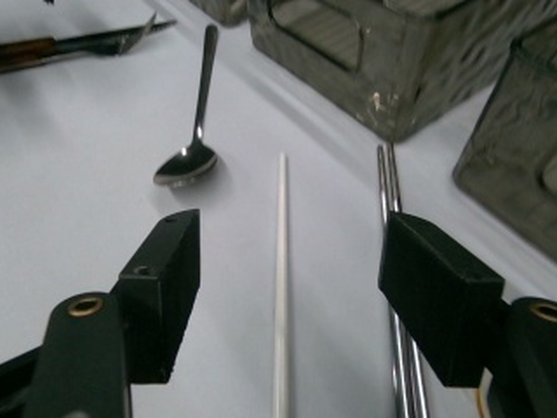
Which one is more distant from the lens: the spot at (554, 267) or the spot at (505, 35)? The spot at (505, 35)
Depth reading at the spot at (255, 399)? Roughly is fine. 15 centimeters
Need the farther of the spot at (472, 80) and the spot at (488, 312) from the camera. The spot at (472, 80)
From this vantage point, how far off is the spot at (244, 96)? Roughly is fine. 26 centimeters
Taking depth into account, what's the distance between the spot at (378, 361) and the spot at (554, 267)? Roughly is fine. 9 centimeters
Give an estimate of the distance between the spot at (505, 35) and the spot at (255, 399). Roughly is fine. 23 centimeters
